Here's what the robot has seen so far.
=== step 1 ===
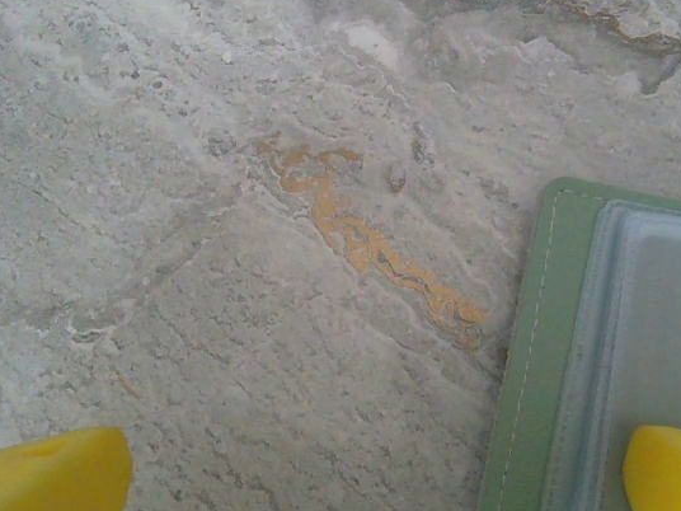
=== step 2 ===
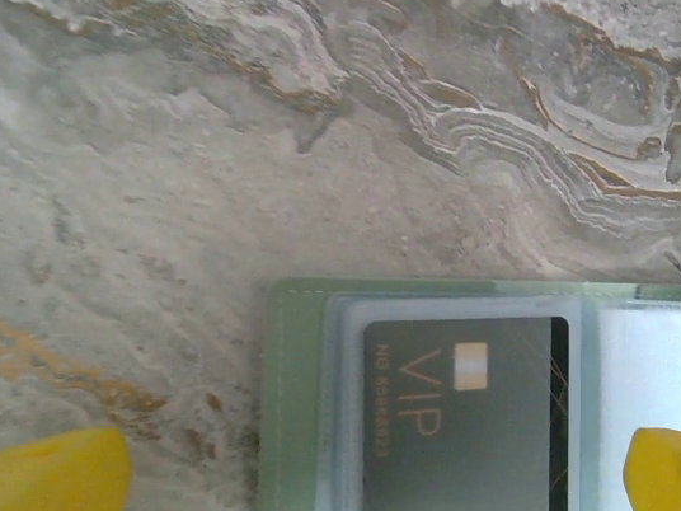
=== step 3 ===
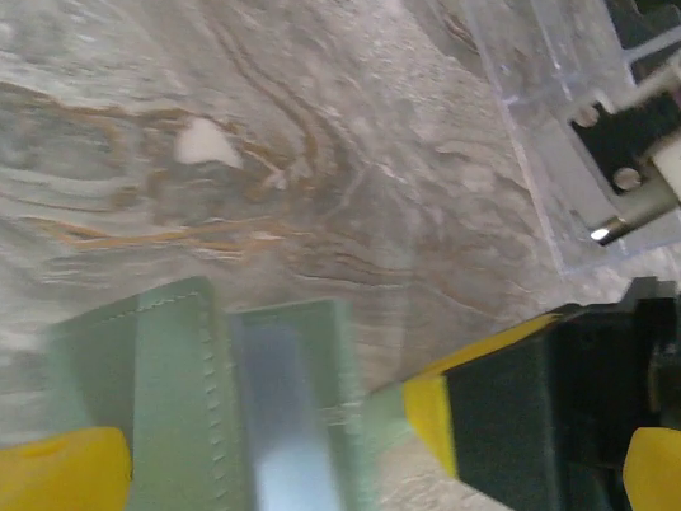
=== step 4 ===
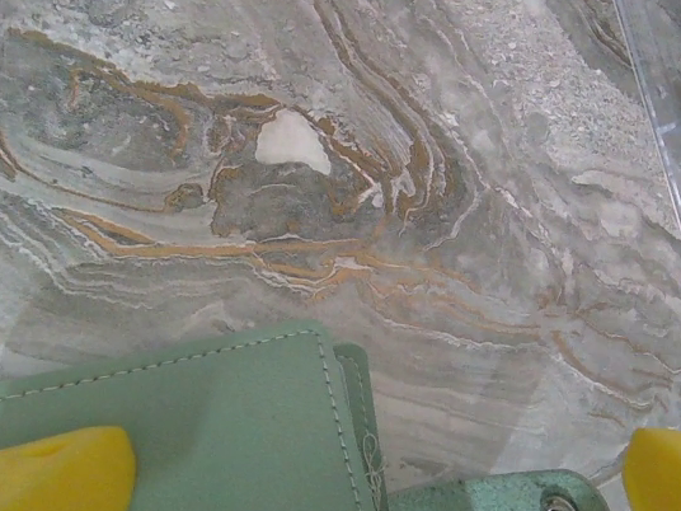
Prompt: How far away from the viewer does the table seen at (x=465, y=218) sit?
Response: 0.159 m

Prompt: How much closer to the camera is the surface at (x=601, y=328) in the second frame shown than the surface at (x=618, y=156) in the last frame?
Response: 0.065 m

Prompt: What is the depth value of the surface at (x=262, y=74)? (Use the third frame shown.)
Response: 0.196 m

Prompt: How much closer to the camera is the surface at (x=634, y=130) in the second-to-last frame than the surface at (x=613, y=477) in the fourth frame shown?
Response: 0.041 m

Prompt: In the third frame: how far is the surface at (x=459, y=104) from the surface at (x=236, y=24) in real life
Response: 0.115 m

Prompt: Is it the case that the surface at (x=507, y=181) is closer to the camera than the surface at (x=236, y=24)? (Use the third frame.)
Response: No

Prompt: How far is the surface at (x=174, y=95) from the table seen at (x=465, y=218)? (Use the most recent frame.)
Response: 0.092 m

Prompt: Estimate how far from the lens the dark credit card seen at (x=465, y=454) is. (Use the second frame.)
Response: 0.115 m

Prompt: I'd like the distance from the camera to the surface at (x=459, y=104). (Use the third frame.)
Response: 0.251 m

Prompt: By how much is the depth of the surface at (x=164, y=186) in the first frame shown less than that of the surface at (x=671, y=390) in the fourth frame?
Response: 0.045 m

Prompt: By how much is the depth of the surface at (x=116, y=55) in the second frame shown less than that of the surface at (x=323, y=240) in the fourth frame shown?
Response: 0.023 m

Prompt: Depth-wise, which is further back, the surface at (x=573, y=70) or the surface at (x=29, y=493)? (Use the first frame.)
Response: The surface at (x=573, y=70)

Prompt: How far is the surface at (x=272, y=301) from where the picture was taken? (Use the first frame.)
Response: 0.122 m

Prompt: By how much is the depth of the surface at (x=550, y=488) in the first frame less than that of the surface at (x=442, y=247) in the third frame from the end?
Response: 0.033 m

